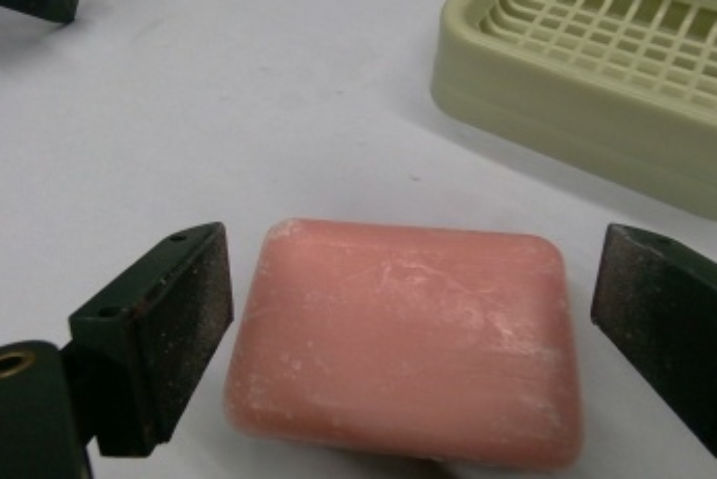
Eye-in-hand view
> Please estimate the real-world length of the soap bar at pixel [403, 357], taking its longest visible dimension. Use m. Tell me briefly.
Maybe 0.068 metres.
> Hey, how wide's the soap bar at pixel [403, 357] in m? Tell me briefly.
Close to 0.047 metres.
> Is the soap bar at pixel [403, 357] or the soap dish at pixel [618, 48] the nearer one? Tell me briefly.
The soap bar sits closer.
